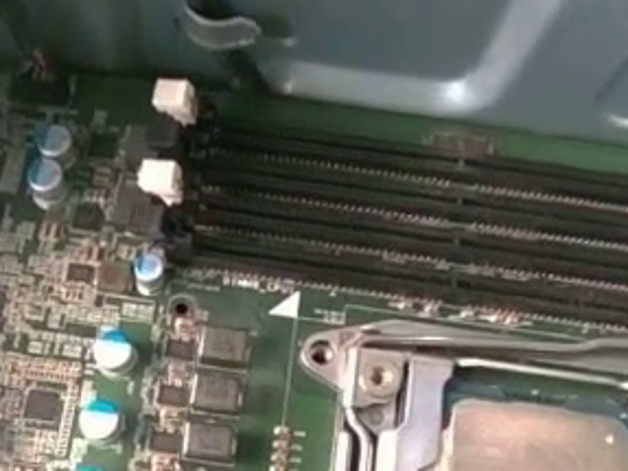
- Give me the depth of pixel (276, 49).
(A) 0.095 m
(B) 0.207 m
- B
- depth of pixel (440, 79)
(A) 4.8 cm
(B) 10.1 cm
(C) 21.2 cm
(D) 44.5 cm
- C
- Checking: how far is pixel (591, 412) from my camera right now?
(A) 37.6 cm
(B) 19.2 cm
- B
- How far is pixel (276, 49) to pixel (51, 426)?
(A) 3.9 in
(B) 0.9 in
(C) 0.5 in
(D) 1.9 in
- A
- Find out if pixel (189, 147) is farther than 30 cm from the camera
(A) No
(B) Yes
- A
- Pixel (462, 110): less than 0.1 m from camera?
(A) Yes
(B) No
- B
